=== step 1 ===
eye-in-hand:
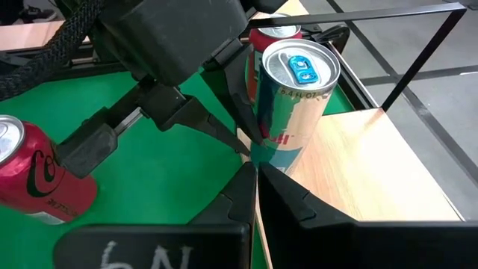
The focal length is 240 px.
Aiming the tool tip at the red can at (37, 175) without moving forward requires one hundred seventy-six millimetres left and forty-six millimetres down.
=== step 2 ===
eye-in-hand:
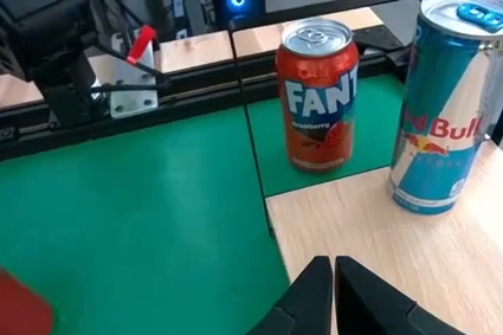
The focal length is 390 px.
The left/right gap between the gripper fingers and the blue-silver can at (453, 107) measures sixty-nine millimetres right.
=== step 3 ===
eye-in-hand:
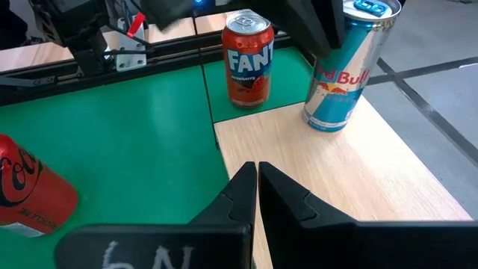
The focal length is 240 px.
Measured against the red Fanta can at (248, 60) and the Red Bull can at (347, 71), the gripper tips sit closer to the Red Bull can.
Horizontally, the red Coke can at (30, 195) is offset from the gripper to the left.
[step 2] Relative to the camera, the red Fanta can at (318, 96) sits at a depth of two hundred ninety-nine millimetres.
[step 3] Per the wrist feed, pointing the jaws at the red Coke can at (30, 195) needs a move down.
